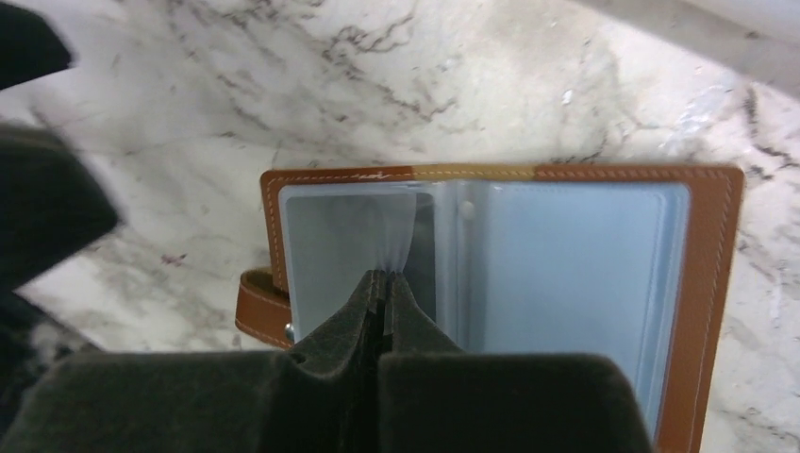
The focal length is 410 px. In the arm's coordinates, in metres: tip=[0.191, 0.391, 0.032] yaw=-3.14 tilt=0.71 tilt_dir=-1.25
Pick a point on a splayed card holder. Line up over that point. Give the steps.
Splayed card holder: at (559, 259)
Going straight down, the gripper lands at: (399, 268)
Gap right in the picture ≈ 0.059 m
Gap up in the picture ≈ 0.009 m
Picture right, in the arm's axes = (cos(yaw), sin(yaw)) = (cos(-3.14), sin(-3.14)) = (-1.000, -0.002)
Picture up, in the arm's axes = (-sin(yaw), cos(yaw)) = (0.002, -1.000)
Move = gap right × picture right + gap up × picture up = 0.059 × (-1.000, -0.002) + 0.009 × (0.002, -1.000) = (-0.059, -0.009) m
Target = tip + move = (0.191, 0.391) + (-0.059, -0.009) = (0.132, 0.382) m
Distance to move = √((-0.059)² + (-0.009)²) = 0.060 m
Already lined up (within 0.02 m)? 0.060 ≥ 0.02, so no
